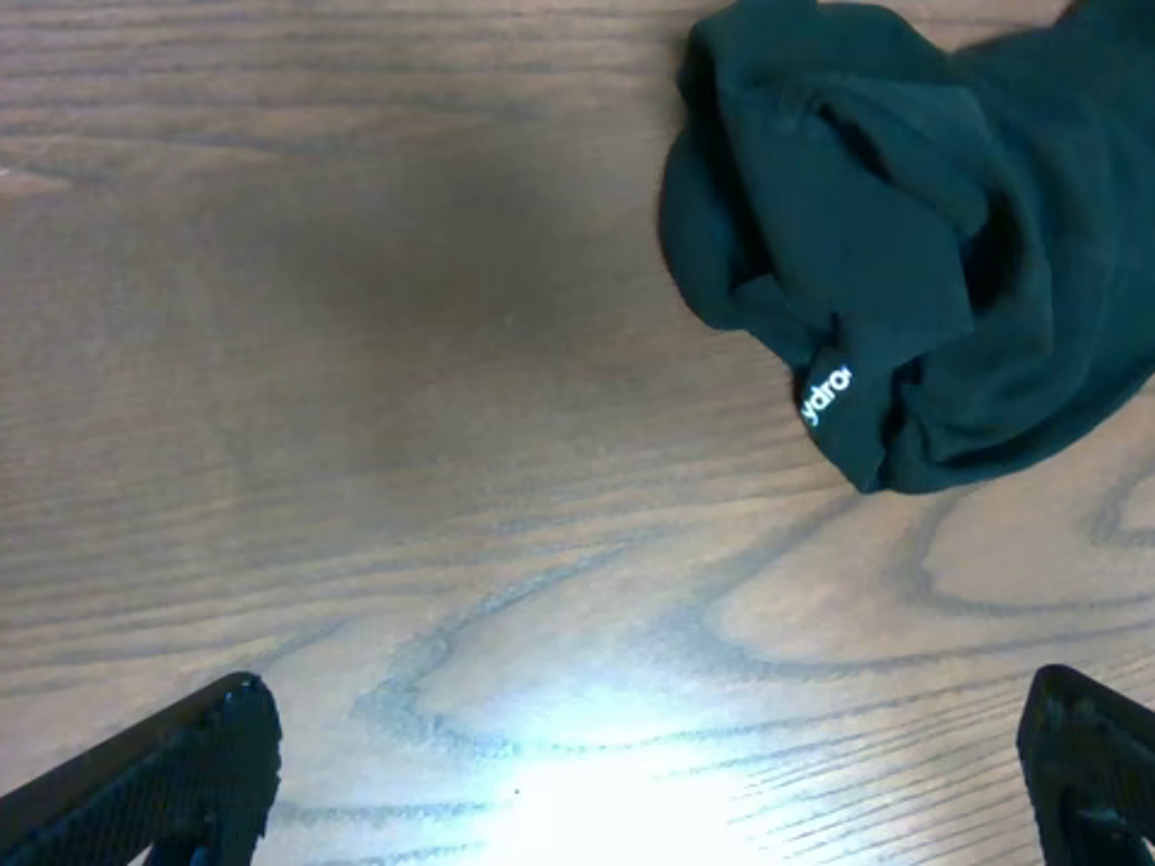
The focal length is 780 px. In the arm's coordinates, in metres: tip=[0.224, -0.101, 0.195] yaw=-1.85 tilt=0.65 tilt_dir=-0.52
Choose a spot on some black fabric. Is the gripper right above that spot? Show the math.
Black fabric: pixel (946, 217)
Where the gripper would land: (532, 613)
Error right in the image ≈ 0.122 m
Error up in the image ≈ 0.129 m
Image right, in the arm's axes = (cos(yaw), sin(yaw)) = (cos(-1.85), sin(-1.85)) = (-0.276, -0.961)
Image up, in the arm's axes = (-sin(yaw), cos(yaw)) = (0.961, -0.276)
Move = error right × image right + error up × image up = 0.122 × (-0.276, -0.961) + 0.129 × (0.961, -0.276) = (0.090, -0.153) m
Goal = tip + move = (0.224, -0.101) + (0.090, -0.153) = (0.314, -0.254) m
Length of the move = √(0.090² + (-0.153)²) = 0.178 m
Lined up (within 0.02 m)? 0.178 ≥ 0.02, so no
